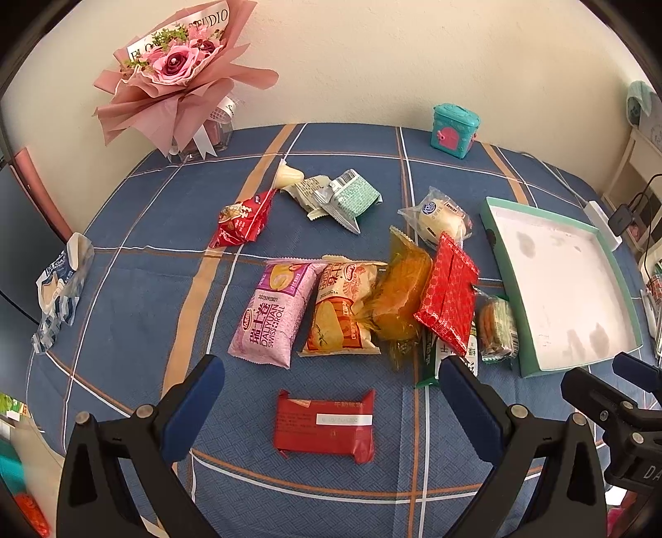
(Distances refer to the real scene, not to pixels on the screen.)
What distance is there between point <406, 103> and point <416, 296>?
446 millimetres
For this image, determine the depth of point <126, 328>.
228 millimetres
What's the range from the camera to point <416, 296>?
188 millimetres
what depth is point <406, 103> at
407 millimetres
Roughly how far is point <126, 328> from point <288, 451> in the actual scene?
231 millimetres
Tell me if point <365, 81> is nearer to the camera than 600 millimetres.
yep
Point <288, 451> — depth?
168 millimetres
